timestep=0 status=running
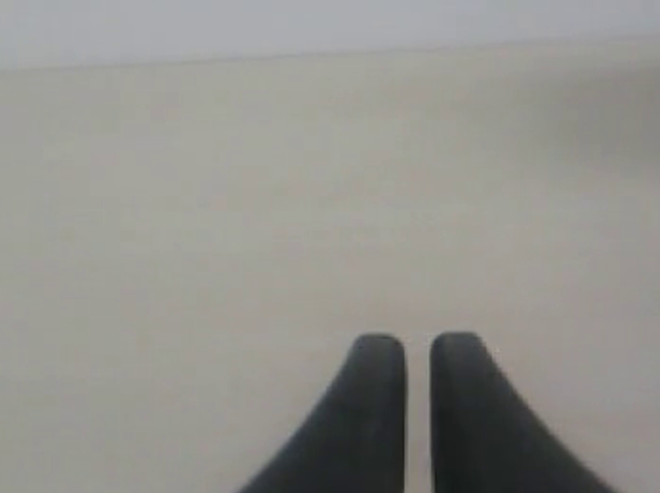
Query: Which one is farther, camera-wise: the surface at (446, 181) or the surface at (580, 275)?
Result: the surface at (446, 181)
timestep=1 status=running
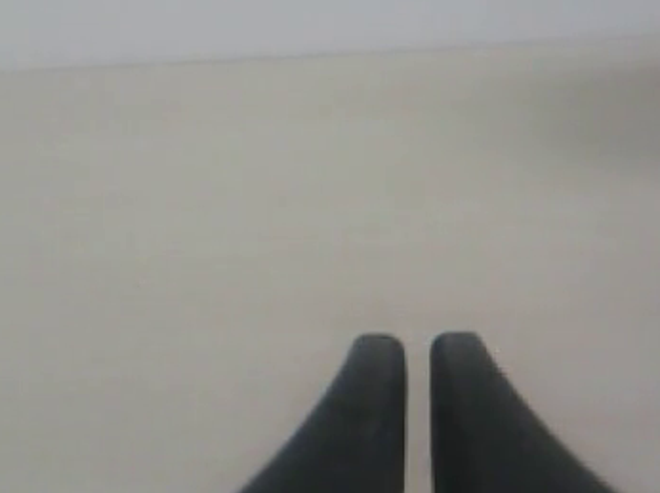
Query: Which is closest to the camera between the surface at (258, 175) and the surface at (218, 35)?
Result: the surface at (258, 175)
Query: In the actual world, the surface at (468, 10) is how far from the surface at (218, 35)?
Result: 0.179m
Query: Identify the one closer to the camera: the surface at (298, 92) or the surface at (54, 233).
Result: the surface at (54, 233)
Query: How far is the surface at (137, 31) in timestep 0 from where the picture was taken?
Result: 0.680m
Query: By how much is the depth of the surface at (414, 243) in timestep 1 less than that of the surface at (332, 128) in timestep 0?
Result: 0.112m
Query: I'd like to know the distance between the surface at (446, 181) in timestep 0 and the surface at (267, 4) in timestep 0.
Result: 0.223m
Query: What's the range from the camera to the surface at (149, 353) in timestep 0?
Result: 0.424m
